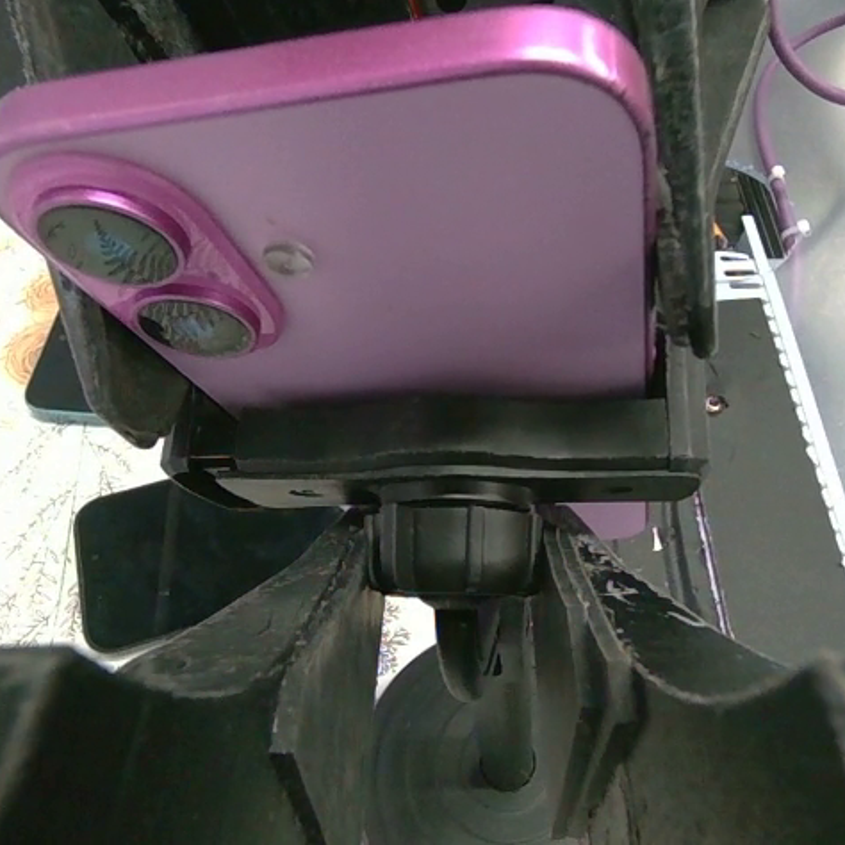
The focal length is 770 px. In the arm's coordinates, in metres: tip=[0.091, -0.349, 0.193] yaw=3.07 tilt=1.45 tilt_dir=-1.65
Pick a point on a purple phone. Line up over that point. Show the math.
Purple phone: pixel (346, 207)
Spot straight below the gripper: (468, 521)
Gap right in the picture ≈ -0.013 m
Gap up in the picture ≈ -0.006 m, after correcting for the viewing angle (in raw pixels, the point is above the landing spot)
Picture right, in the arm's axes = (cos(yaw), sin(yaw)) = (cos(3.07), sin(3.07)) = (-0.997, 0.072)
Picture up, in the arm's axes = (-sin(yaw), cos(yaw)) = (-0.072, -0.997)
Move = gap right · picture right + gap up · picture up = -0.013 · (-0.997, 0.072) + (-0.006) · (-0.072, -0.997) = (0.013, 0.005) m
New position = tip + move = (0.091, -0.349) + (0.013, 0.005) = (0.104, -0.344) m
Length of the move = √(0.013² + 0.005²) = 0.014 m
Lined up before moving (within 0.02 m)? 0.014 < 0.02, so yes
